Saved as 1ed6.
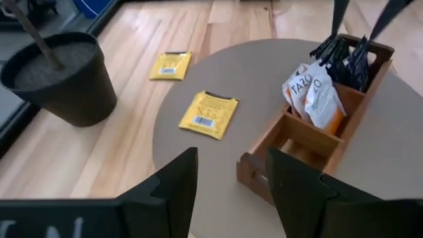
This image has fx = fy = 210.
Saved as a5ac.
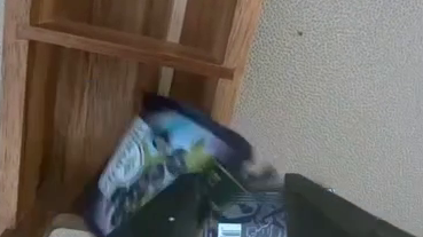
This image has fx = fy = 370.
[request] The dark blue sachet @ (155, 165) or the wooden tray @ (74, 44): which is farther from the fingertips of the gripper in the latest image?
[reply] The wooden tray.
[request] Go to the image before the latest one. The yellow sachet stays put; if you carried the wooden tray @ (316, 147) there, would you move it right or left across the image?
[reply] Left.
